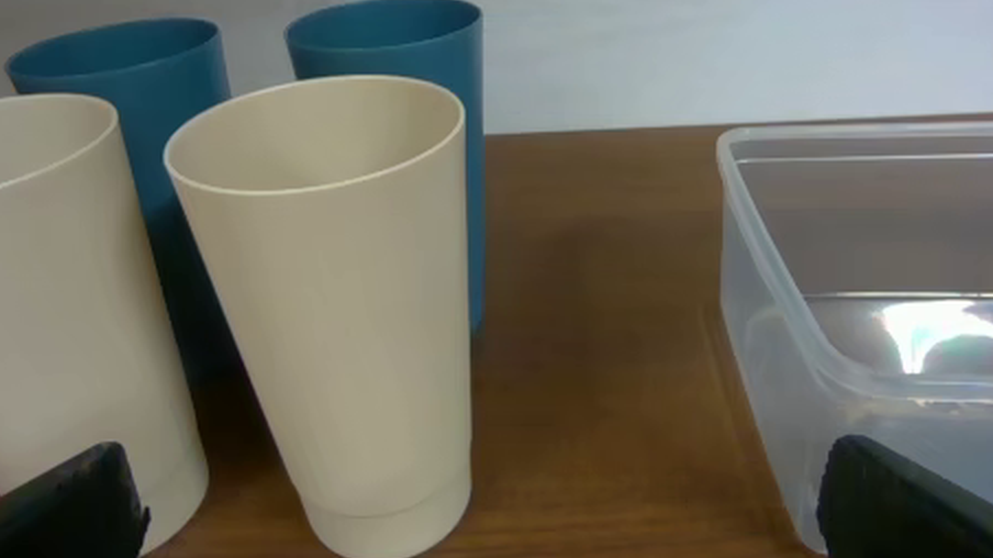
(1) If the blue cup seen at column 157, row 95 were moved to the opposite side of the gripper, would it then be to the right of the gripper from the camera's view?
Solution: Yes.
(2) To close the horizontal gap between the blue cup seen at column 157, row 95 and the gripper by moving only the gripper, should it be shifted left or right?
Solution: Left.
